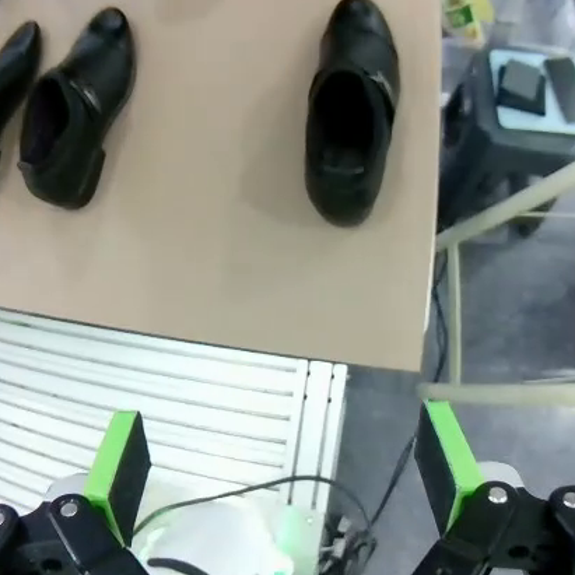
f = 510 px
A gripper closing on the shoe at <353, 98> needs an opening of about 7.7cm.
